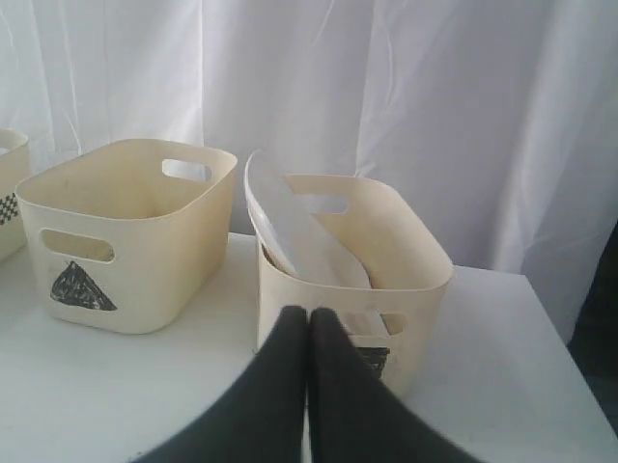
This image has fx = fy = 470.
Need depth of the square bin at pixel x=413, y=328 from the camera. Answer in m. 0.405 m
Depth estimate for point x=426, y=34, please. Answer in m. 0.649 m
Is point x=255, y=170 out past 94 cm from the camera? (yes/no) no
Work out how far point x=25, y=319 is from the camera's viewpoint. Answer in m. 0.546 m
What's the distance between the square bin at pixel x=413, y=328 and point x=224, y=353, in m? 0.218 m
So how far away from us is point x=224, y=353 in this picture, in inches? 20.3 in
